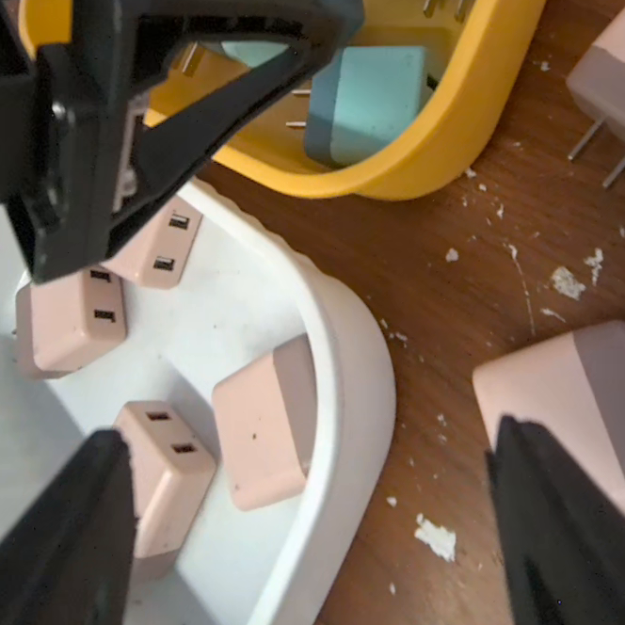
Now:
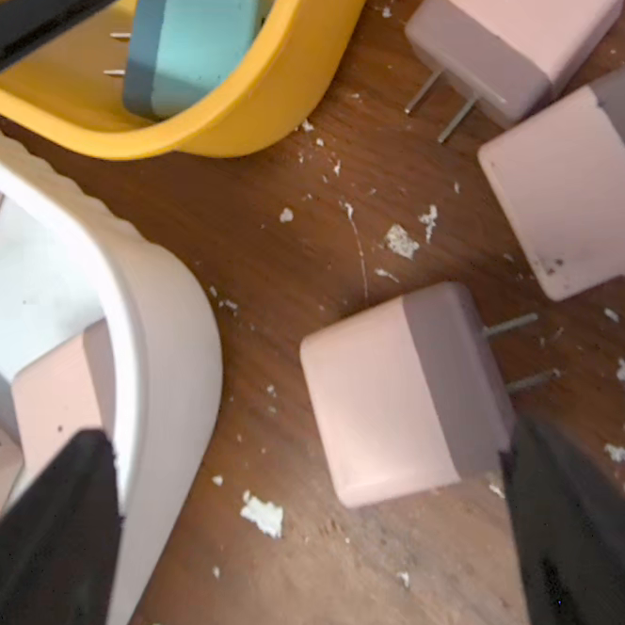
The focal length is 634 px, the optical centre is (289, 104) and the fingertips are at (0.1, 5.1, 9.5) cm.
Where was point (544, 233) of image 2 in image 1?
out of view
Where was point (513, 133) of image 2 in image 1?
out of view
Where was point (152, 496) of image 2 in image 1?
[337, 510]
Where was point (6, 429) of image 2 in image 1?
[200, 437]
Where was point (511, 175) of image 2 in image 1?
out of view
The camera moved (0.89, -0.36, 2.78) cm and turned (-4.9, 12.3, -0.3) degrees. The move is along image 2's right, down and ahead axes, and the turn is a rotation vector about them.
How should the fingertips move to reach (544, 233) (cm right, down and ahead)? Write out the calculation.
In image 1: out of view, so can't triangulate
Depth ~ 16.0 cm
Right of the camera ~ 6.4 cm
Down from the camera ~ 3.0 cm
Offset = (right, down, depth) - fingertips = (6.4, 3.0, 16.0) - (0.1, 5.1, 9.5) = (6.3, -2.1, 6.5) cm
Would closing now pinch that exact spot? no
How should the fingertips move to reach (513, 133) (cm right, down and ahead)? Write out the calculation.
In image 1: out of view, so can't triangulate
Depth ~ 17.1 cm
Right of the camera = (x - centre x) * depth / focal length = (513 - 289) * 17.1 / 634 = 6.0 cm
Down from the camera = (y - centre y) * depth / focal length = (133 - 104) * 17.1 / 634 = 0.8 cm
Offset = (right, down, depth) - fingertips = (6.0, 0.8, 17.1) - (0.1, 5.1, 9.5) = (5.9, -4.3, 7.6) cm
Would closing now pinch that exact spot? no
